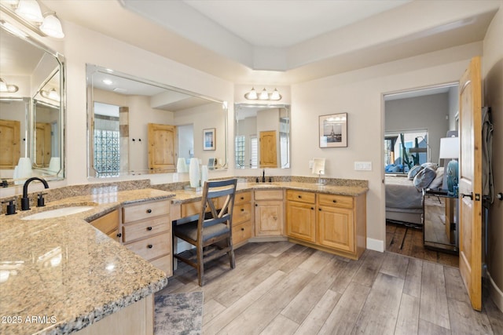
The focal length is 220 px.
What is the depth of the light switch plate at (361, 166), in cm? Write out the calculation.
Edge pixels: (353, 166), (372, 166)
Actual span ≈ 24.9 cm
Span in pixels = 372 - 353 = 19 px
Distance from the camera = focal length * actual span / span in pixels = 220 * 24.9 / 19 = 288.3 cm
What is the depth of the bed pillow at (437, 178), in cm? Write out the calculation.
Edge pixels: (443, 167), (433, 189)
Actual span ≈ 41.7 cm
Span in pixels = sqrt((443 - 433)^2 + (189 - 167)^2) = 24 px
Distance from the camera = focal length * actual span / span in pixels = 220 * 41.7 / 24 = 382.2 cm
